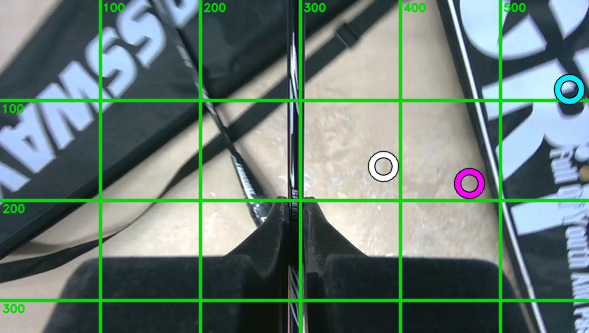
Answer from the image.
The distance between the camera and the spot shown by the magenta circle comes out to 302 mm.
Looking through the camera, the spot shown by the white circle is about 300 mm away.
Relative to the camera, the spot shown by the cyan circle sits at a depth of 257 mm.
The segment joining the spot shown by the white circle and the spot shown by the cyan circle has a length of 169 mm.
